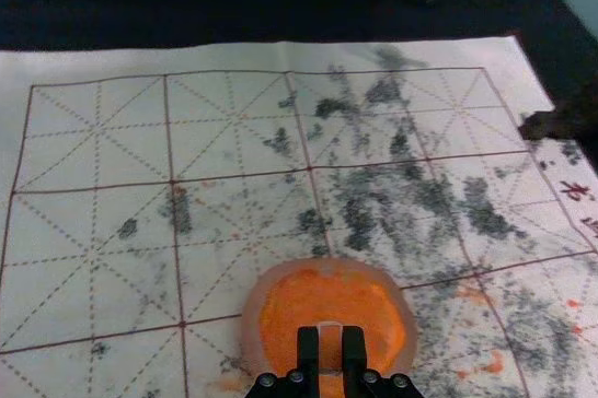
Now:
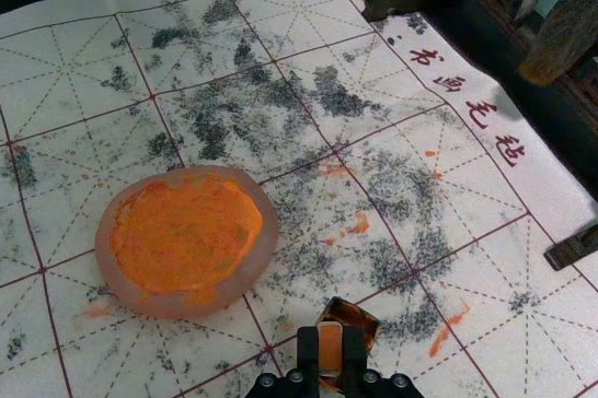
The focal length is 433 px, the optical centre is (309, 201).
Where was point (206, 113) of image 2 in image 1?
[357, 198]
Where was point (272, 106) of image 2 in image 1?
[420, 207]
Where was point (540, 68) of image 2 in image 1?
out of view
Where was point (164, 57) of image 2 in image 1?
[325, 128]
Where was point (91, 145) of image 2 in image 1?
[245, 205]
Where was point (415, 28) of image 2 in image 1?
[568, 157]
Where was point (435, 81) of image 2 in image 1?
[583, 221]
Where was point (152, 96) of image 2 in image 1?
[309, 168]
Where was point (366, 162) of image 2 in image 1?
[506, 295]
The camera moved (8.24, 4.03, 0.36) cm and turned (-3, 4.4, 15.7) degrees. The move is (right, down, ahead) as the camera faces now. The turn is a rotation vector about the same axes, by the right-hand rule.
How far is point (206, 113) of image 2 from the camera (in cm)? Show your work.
Same point in image 1: (357, 198)
Lens distortion: small
Without the rotation = (357, 198) rotated by (3, -4.4, -15.7) degrees = (318, 167)
Disparity in x = 318 - 206 = 112 px
Pixels from centre = 318 - 309 = 9 px
Depth = (focal length * move right - pixels from centre * move ahead) / disparity = (433 * 8.24 - 9 * 0.36) / 112 = (3567.92 - 3.24) / 112 = 3564.68 / 112 = 31.8 cm
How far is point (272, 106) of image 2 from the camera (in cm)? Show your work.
Same point in image 1: (420, 207)
Lens distortion: small
Without the rotation = (420, 207) rotated by (3, -4.4, -15.7) degrees = (380, 159)
Disparity in x = 380 - 272 = 108 px
Pixels from centre = 380 - 309 = 71 px
Depth = (focal length * move right - pixels from centre * move ahead) / disparity = (433 * 8.24 - 71 * 0.36) / 108 = (3567.92 - 25.56) / 108 = 3542.36 / 108 = 32.8 cm
